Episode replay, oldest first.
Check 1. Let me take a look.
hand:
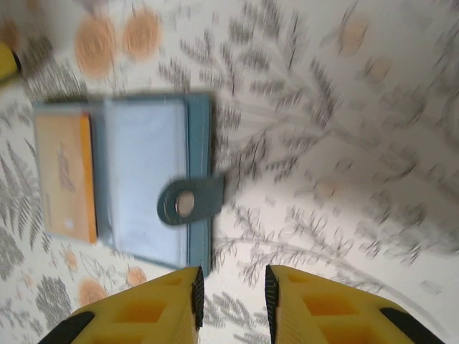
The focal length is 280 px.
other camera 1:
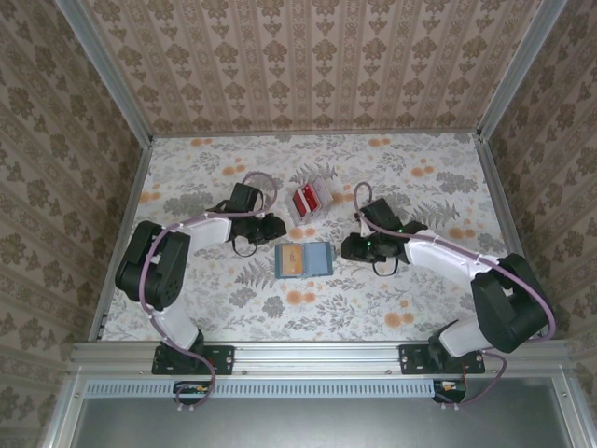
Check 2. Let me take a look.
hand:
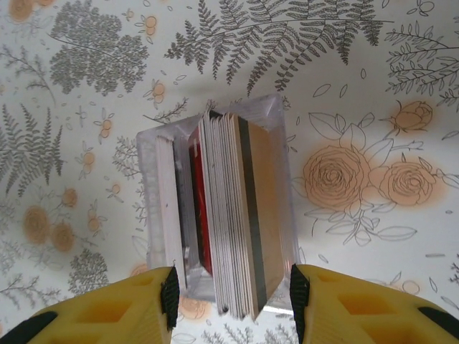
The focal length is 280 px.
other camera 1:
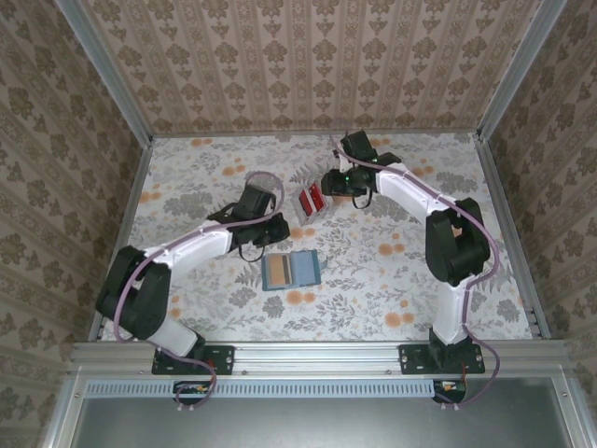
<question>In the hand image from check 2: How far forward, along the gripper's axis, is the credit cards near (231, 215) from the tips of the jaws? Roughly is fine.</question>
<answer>~3 cm</answer>
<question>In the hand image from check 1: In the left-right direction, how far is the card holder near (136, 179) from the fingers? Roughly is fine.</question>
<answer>6 cm left</answer>
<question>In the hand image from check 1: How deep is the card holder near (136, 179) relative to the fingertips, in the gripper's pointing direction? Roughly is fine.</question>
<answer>~8 cm</answer>
